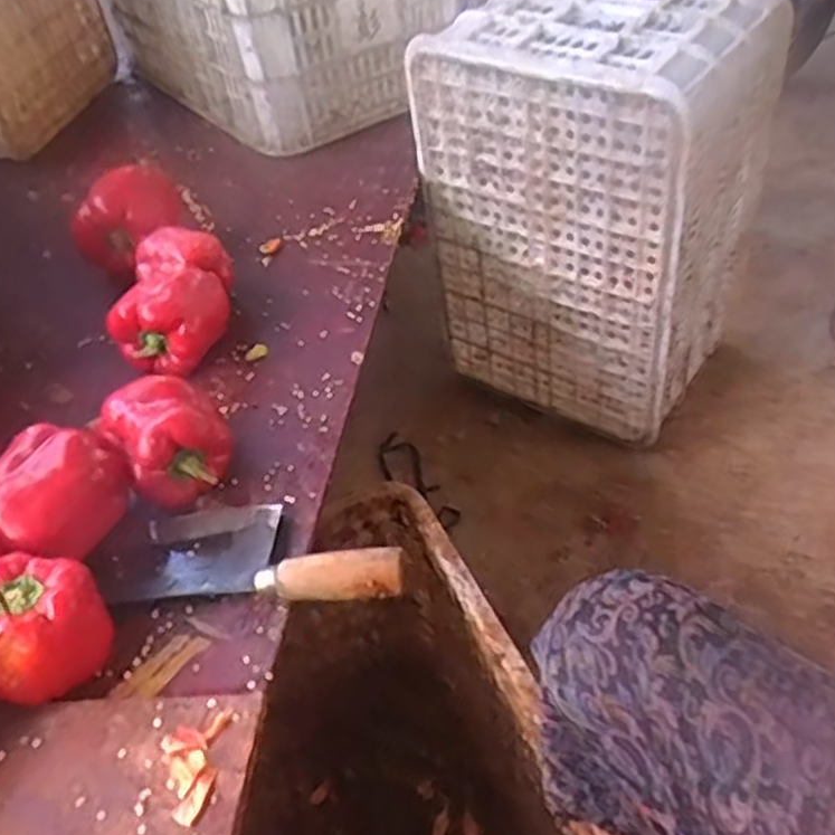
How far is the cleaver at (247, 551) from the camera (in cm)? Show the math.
Edge pixels: (91, 560), (401, 555)
True span ≈ 22.0 cm
Span in the image = √((401 − 91)² + (560 − 555)²) = 310 px
Focal length ≈ 800 px
Depth = focal length × true span ÷ span in the image = 800 × 22.0 ÷ 310 = 56.8 cm
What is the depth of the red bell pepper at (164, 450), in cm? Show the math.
Edge pixels: (133, 381), (205, 494)
True span ≈ 10.4 cm
Span in the image = √((205 − 133)² + (494 − 381)²) = 134 px
Depth = focal length × true span ÷ span in the image = 800 × 10.4 ÷ 134 = 62.1 cm
